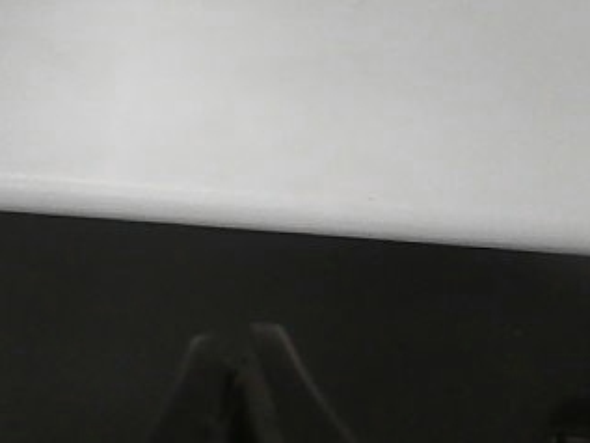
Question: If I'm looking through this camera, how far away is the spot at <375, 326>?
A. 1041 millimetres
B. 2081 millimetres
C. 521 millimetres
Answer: A

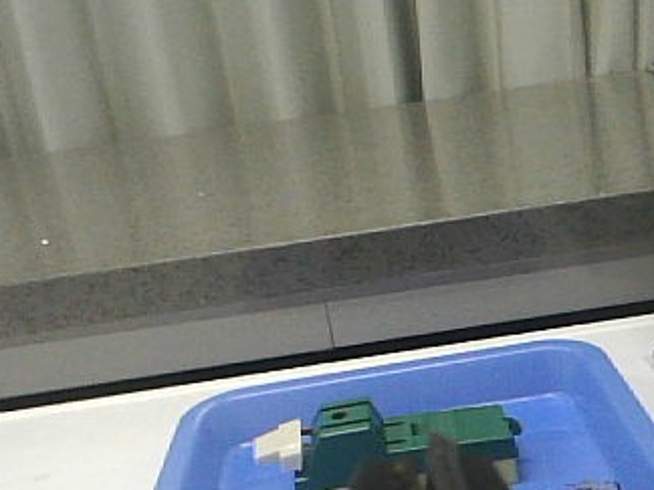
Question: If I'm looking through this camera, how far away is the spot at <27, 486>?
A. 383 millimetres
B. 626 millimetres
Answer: B

